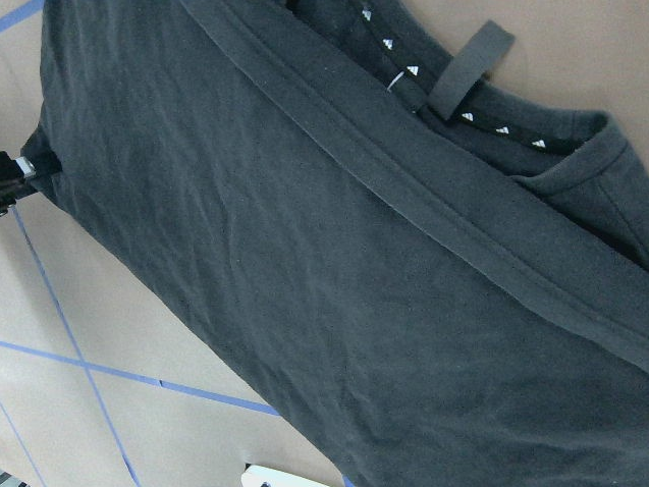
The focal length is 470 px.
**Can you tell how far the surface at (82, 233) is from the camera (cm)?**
49.3 cm

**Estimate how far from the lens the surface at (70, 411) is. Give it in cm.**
70.1 cm

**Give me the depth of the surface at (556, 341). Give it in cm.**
26.7 cm

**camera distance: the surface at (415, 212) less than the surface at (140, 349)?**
yes

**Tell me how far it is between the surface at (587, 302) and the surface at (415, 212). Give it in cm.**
10.1 cm

